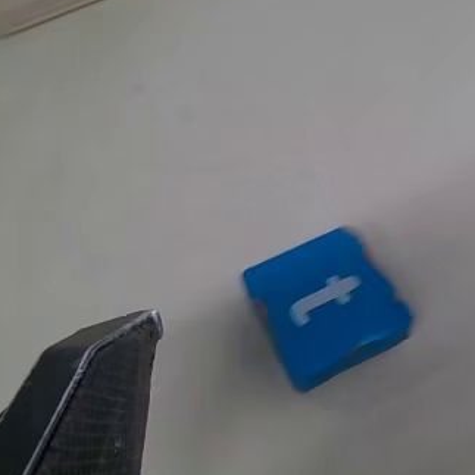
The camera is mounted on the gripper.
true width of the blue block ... 30 millimetres.
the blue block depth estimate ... 133 millimetres.
